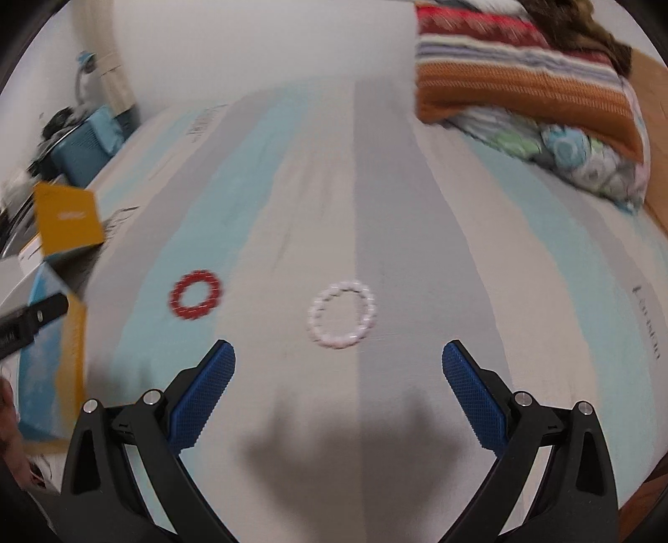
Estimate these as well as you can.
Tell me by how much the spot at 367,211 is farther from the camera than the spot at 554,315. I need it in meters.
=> 0.136 m
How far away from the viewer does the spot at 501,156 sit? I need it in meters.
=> 0.499 m
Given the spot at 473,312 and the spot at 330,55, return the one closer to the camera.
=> the spot at 473,312
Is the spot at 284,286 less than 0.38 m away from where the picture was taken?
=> yes
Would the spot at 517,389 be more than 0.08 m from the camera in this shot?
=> yes
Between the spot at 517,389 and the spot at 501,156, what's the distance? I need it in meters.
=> 0.565 m
